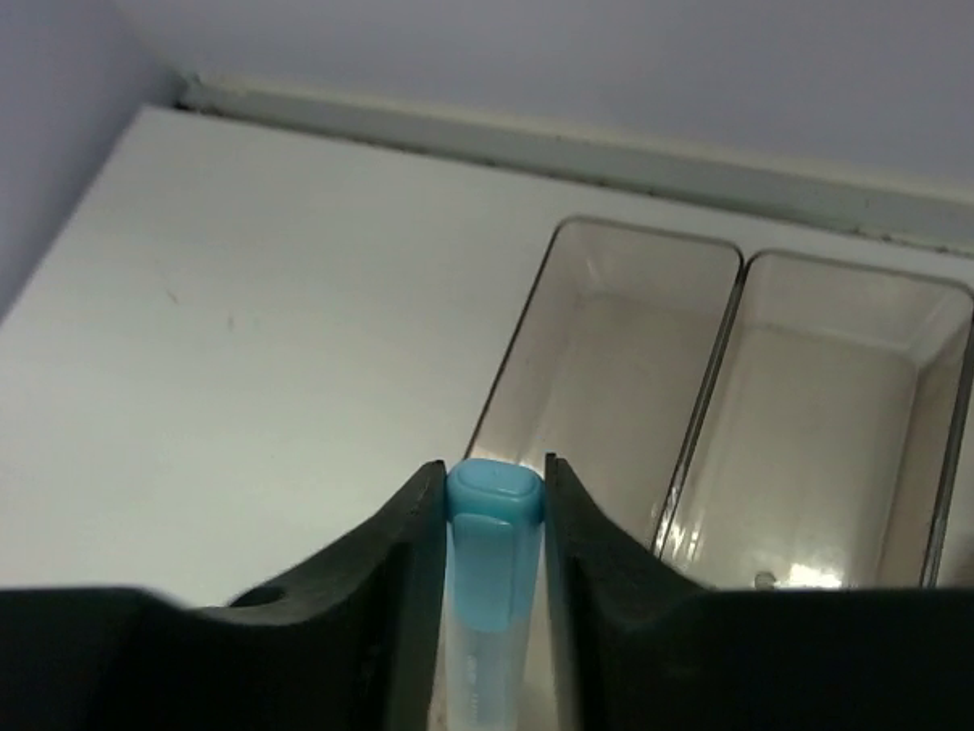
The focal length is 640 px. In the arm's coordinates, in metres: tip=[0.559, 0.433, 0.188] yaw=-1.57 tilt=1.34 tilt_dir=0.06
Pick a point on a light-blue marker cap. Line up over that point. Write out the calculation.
Light-blue marker cap: at (492, 496)
Spot straight below the gripper: (496, 474)
Error right in the picture ≈ 0.002 m
Error up in the picture ≈ -0.007 m
Picture right, in the arm's axes = (cos(yaw), sin(yaw)) = (cos(-1.57), sin(-1.57)) = (0.001, -1.000)
Picture up, in the arm's axes = (-sin(yaw), cos(yaw)) = (1.000, 0.001)
Move = error right × picture right + error up × picture up = 0.002 × (0.001, -1.000) + (-0.007) × (1.000, 0.001) = (-0.007, -0.002) m
Goal = tip + move = (0.559, 0.433) + (-0.007, -0.002) = (0.552, 0.431) m
Length of the move = √((-0.007)² + (-0.002)²) = 0.007 m
Lined up before the move (within 0.02 m)? 0.007 < 0.02, so yes
